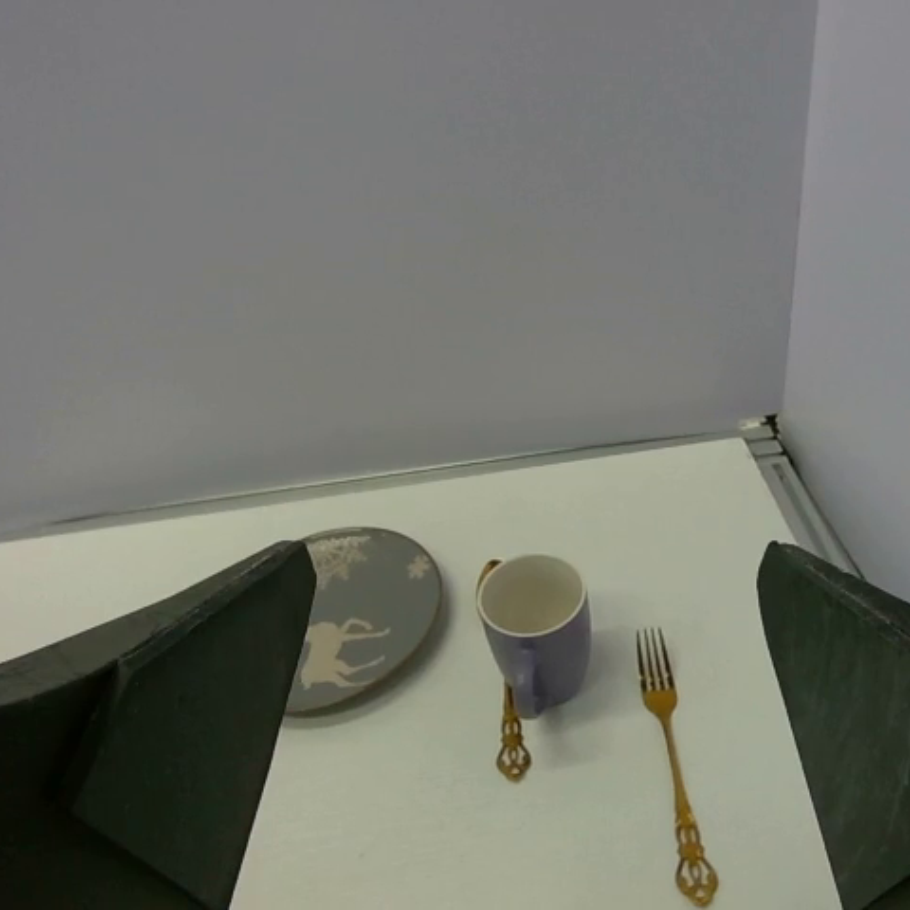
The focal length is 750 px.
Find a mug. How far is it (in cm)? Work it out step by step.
Position in the image: (533, 611)
Edges: (519, 557), (563, 702)
Span in pixels = sqrt((563 - 519)**2 + (702 - 557)**2) = 152 px
Actual span ~ 11.6 cm
Distance = focal length * actual span / span in pixels = 750 * 11.6 / 152 = 57.2 cm
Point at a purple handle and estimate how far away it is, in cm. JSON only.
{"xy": [529, 692], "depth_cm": 51.2}
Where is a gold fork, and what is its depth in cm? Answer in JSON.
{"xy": [694, 873], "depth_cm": 47.2}
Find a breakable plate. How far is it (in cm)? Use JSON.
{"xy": [378, 592], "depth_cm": 69.1}
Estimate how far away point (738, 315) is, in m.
0.78
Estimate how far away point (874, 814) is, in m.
0.10
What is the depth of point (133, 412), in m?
0.80
